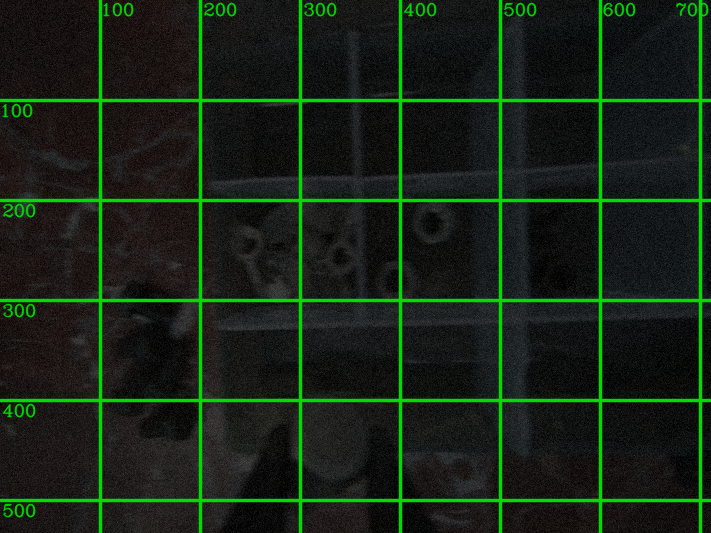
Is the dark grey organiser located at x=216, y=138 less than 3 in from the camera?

no

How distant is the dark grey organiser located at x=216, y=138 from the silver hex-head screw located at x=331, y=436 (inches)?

5.6 in

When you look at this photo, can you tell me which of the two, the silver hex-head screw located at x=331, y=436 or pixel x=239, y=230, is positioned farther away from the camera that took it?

pixel x=239, y=230

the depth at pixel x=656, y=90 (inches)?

6.3 in

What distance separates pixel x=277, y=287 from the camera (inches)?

7.5 in

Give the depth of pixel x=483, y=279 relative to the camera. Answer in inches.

7.3 in

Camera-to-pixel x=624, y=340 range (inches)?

8.1 in

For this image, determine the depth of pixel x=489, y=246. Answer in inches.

6.9 in

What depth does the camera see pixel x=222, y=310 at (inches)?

5.9 in

